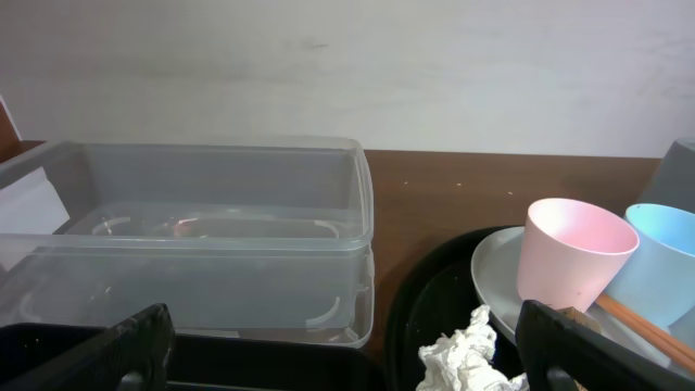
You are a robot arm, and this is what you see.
The axial distance from the jaws to the round black tray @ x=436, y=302 is 6.8 in.
Relative to my fingers, the round black tray is on my right.
